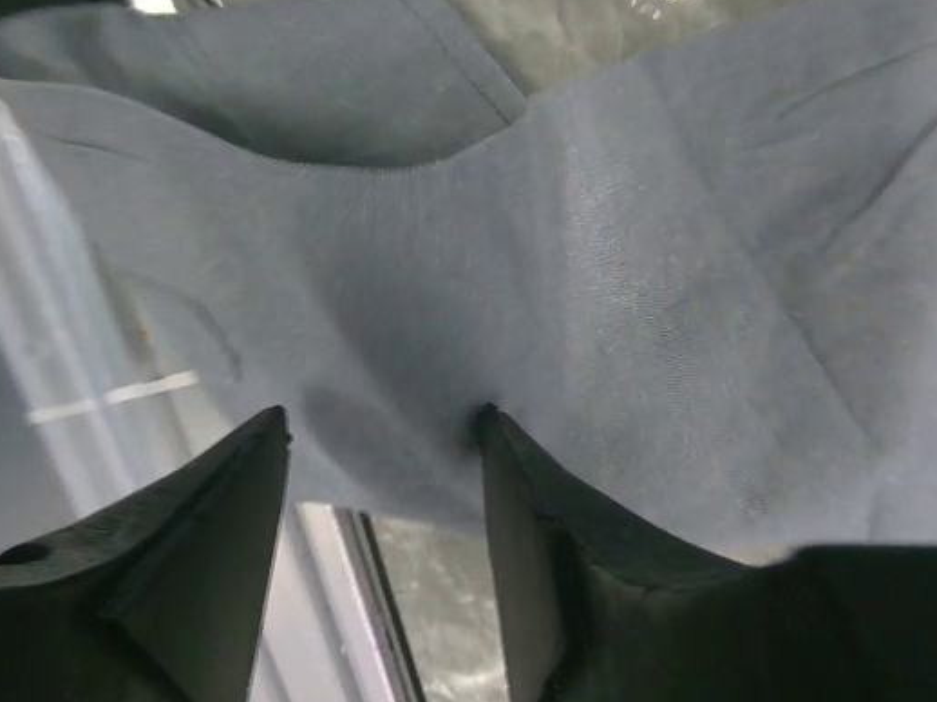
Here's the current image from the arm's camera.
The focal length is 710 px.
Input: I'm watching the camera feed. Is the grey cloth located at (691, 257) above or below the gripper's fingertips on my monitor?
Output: The grey cloth located at (691, 257) appears above the gripper's fingertips in the picture.
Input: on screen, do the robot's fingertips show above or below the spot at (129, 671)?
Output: In the frame, the robot's fingertips are above the spot at (129, 671).
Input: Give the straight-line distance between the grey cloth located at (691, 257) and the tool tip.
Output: Close to 93 millimeters.
